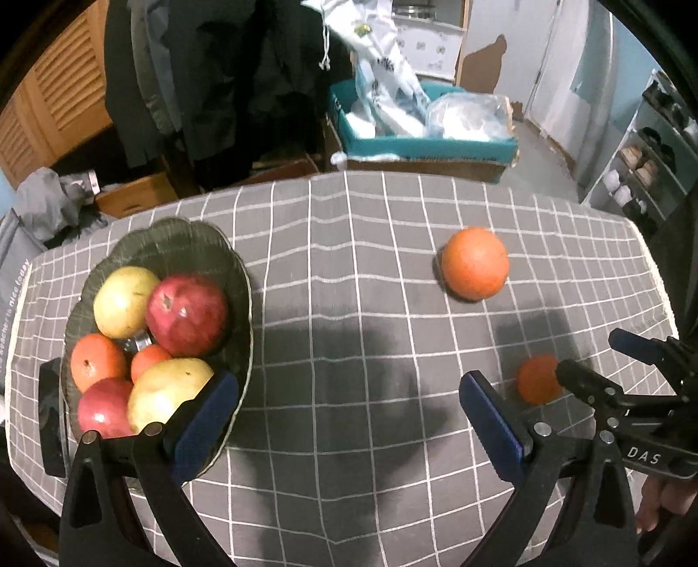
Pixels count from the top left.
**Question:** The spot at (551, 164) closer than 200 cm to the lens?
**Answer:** yes

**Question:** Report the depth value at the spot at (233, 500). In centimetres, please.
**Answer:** 14.6

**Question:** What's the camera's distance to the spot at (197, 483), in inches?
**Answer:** 5.9

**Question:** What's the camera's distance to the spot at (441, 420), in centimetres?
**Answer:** 17.5

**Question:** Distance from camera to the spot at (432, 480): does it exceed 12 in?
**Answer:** no

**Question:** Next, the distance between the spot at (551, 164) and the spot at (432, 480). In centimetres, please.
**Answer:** 162.2

